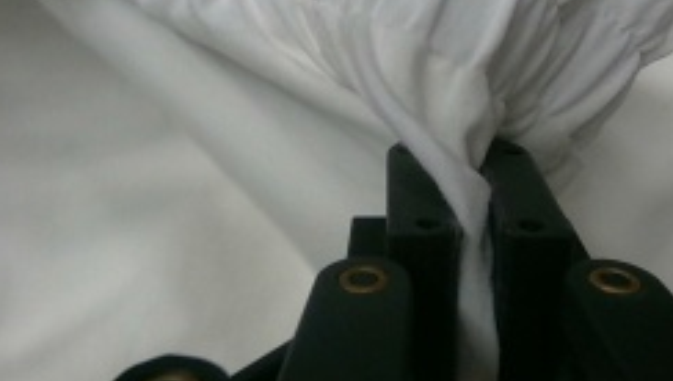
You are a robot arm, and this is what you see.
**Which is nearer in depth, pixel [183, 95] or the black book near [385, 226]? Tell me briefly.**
I can't see the black book here.

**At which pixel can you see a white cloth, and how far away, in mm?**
[475, 244], 82 mm

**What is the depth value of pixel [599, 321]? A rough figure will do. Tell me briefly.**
Pixel [599, 321] sits 61 mm from the camera.

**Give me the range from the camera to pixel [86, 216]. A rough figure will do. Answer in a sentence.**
The distance from the camera to pixel [86, 216] comes out to 253 mm.

